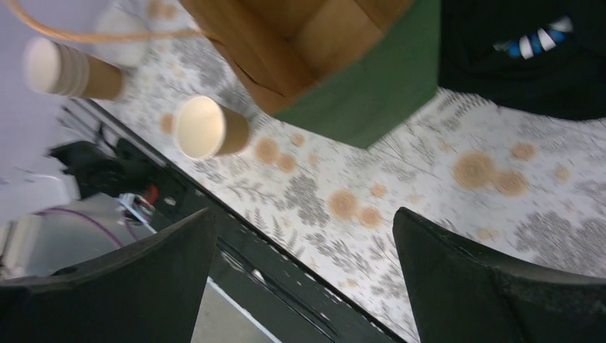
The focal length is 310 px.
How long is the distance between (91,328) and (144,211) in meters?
0.59

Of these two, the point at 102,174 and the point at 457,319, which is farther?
the point at 102,174

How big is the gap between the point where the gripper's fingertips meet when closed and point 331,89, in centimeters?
7.2

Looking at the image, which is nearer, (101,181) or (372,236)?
(372,236)

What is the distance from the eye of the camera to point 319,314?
1.498ft

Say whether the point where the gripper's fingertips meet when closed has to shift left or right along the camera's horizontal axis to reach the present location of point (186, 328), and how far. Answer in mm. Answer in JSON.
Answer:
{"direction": "left", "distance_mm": 43}

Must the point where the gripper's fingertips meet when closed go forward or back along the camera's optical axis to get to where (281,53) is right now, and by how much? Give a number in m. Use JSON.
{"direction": "forward", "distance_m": 0.194}

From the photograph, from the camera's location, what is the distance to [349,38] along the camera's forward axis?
1.408 feet

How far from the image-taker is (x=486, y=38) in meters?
0.30

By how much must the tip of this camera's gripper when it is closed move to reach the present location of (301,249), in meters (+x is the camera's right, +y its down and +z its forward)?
(-0.006, 0.093, 0.317)

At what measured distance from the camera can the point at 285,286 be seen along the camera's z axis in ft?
1.56

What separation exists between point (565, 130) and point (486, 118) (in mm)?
79

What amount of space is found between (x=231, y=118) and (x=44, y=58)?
0.34 metres

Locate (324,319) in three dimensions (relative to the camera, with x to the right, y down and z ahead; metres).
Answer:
(0.028, 0.213, 0.453)

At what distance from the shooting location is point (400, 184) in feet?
1.34

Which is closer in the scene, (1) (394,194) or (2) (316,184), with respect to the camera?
(1) (394,194)

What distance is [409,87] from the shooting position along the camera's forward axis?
269 mm

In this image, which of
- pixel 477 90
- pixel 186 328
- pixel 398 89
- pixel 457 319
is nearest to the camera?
pixel 457 319

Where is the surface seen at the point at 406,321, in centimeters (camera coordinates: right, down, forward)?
(13.4, 19.5, 40.8)

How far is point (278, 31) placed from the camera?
0.43m

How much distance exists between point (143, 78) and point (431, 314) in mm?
642

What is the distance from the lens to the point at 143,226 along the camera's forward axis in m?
0.59

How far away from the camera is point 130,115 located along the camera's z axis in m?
0.60

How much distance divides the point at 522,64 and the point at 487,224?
18.3 cm

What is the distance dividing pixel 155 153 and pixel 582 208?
0.64m

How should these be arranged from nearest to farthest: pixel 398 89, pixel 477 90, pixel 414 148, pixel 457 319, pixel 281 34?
pixel 457 319
pixel 398 89
pixel 477 90
pixel 414 148
pixel 281 34

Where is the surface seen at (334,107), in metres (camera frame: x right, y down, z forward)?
(0.019, -0.044, 0.203)
